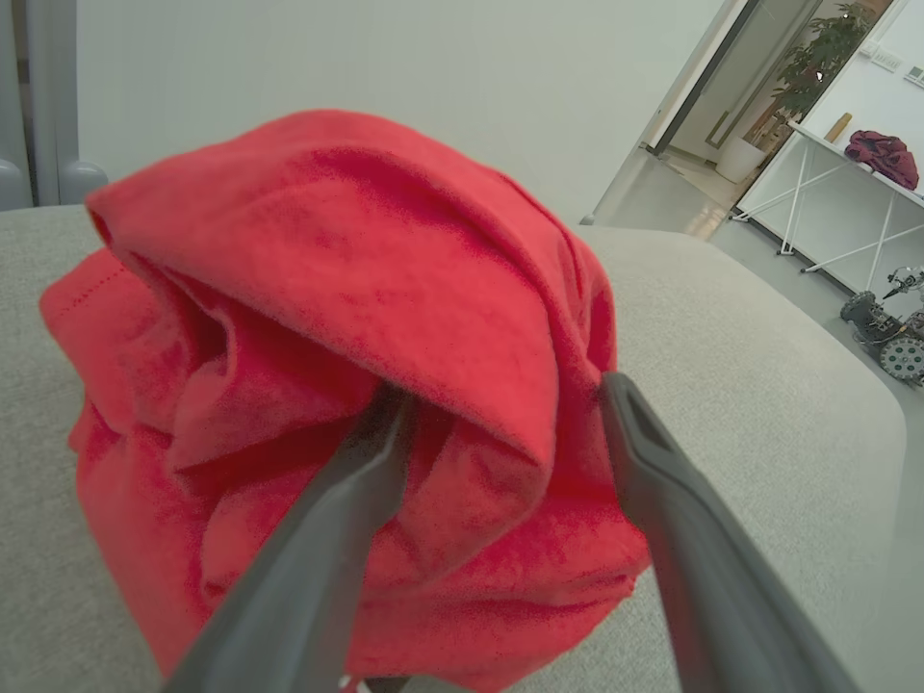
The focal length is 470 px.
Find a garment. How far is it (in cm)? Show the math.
Pixel: (874, 147)
Edges: (851, 135), (917, 171)
Apparent size = √((917 − 851)² + (171 − 135)²) = 75 px
Actual size ≈ 44.0 cm
Depth = focal length × actual size ÷ apparent size = 470 × 44.0 ÷ 75 = 275.7 cm
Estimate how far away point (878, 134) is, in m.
2.86
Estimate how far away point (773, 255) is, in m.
3.32
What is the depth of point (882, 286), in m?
2.93
